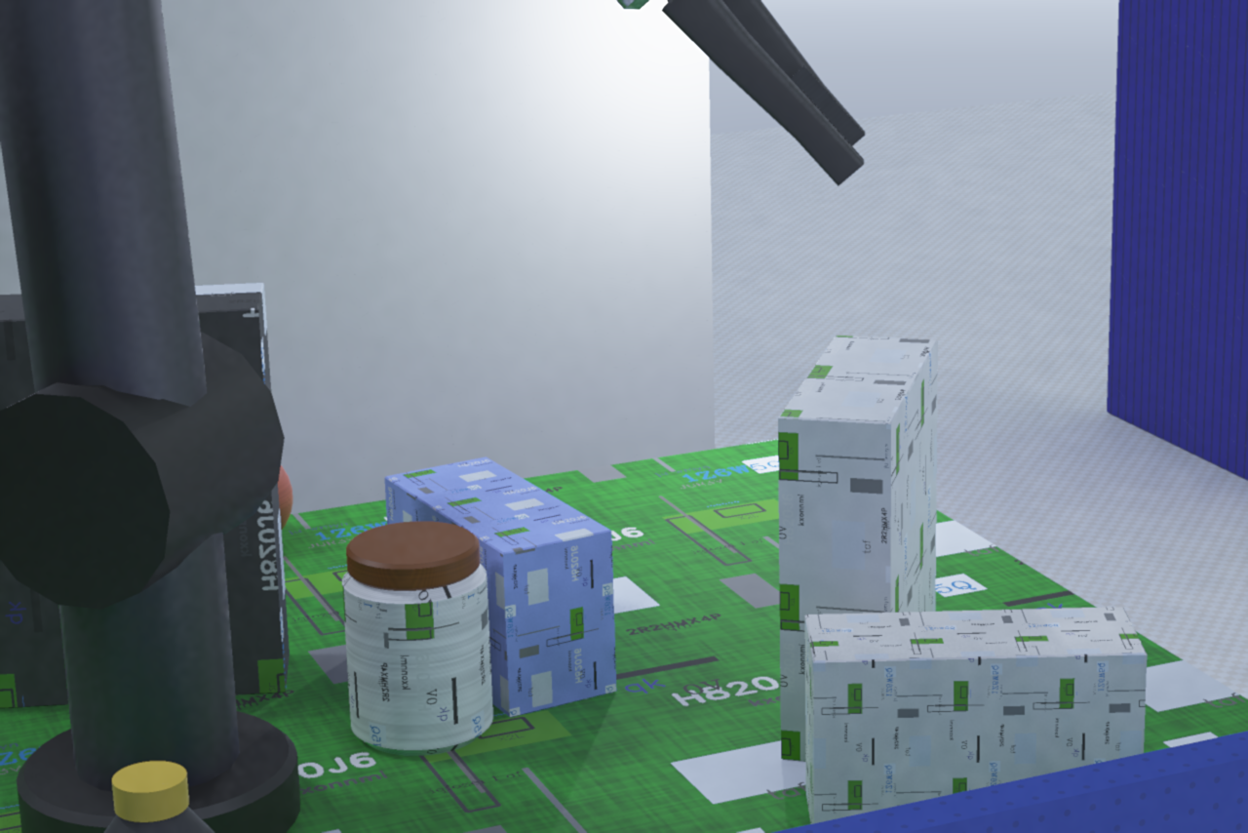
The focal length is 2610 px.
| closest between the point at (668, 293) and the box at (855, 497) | box at (855, 497) |
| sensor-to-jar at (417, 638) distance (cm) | 137 |
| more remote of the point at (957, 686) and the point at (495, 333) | point at (495, 333) |
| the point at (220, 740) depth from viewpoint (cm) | 129 |
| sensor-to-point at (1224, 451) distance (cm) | 389 |
